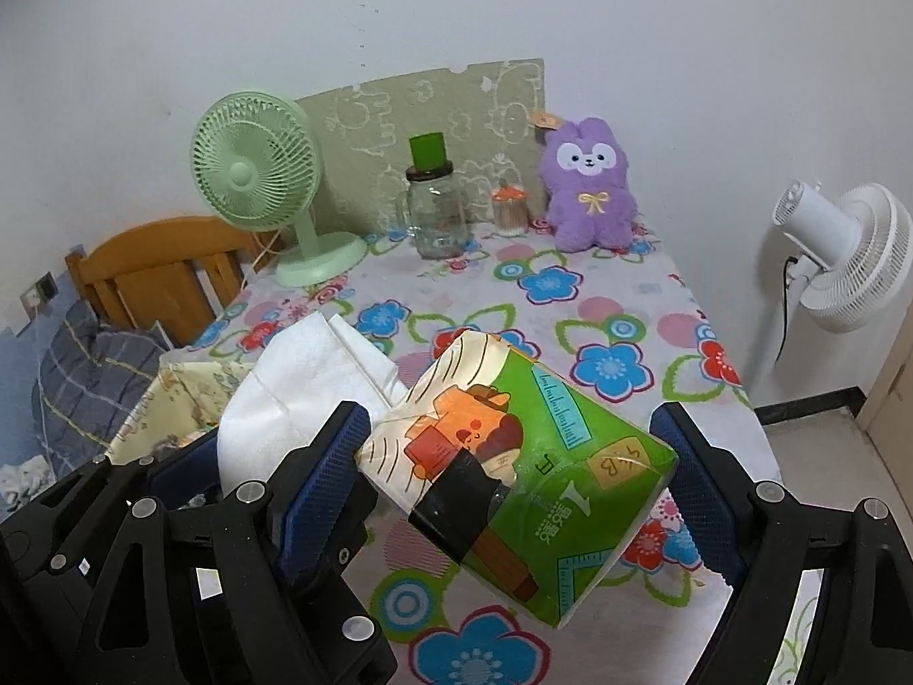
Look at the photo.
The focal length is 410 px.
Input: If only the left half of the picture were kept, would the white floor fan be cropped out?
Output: yes
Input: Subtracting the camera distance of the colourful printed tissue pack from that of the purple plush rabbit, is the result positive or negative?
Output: positive
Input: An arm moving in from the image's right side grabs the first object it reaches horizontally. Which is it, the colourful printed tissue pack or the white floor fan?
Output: the white floor fan
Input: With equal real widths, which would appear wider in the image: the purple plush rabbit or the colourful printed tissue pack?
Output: the colourful printed tissue pack
